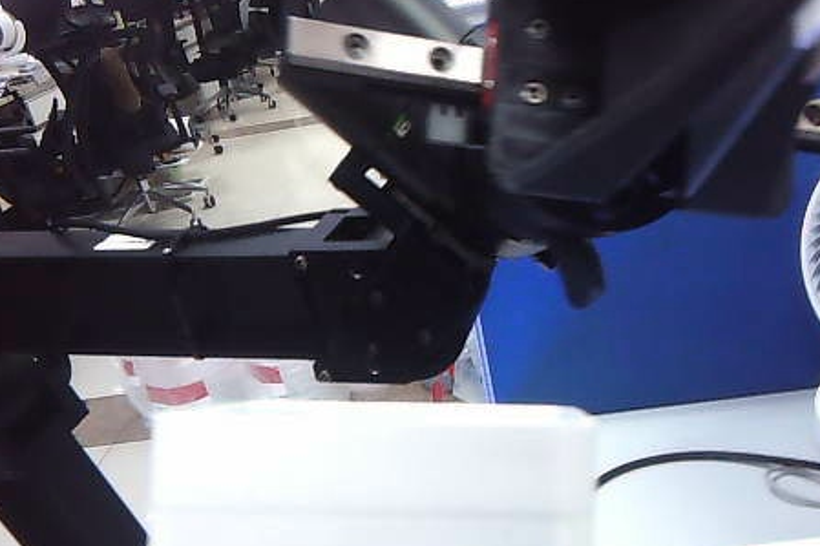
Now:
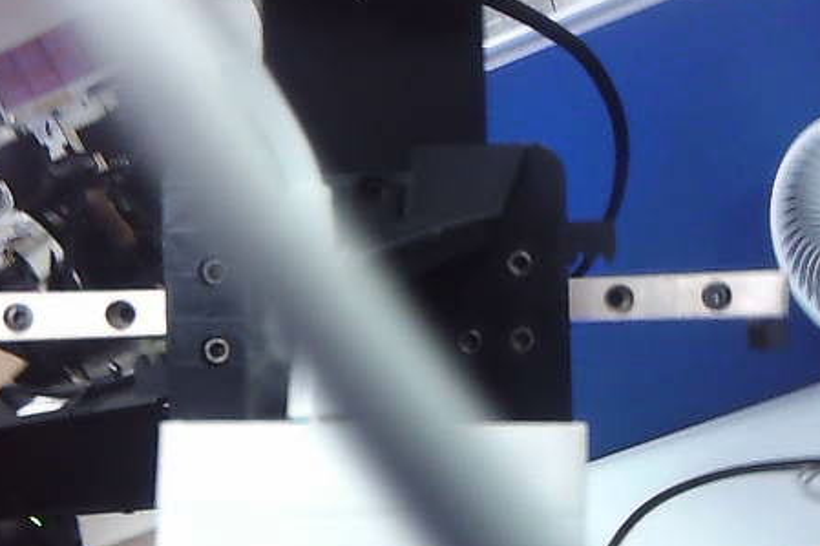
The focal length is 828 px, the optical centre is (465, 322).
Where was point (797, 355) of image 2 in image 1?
[791, 359]
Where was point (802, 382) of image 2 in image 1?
[790, 386]
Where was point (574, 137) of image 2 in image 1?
hidden
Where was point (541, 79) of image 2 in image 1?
hidden
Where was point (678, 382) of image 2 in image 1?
[671, 359]
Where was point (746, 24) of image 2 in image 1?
out of view
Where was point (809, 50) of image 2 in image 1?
out of view
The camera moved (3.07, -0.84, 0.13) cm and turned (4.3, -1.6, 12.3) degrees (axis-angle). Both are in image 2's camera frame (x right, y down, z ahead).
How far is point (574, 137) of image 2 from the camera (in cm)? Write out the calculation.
In image 1: hidden, so can't triangulate
Depth by eye ≈ 77.8 cm
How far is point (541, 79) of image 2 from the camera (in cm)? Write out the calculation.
In image 1: hidden, so can't triangulate
Depth by eye ≈ 76.2 cm
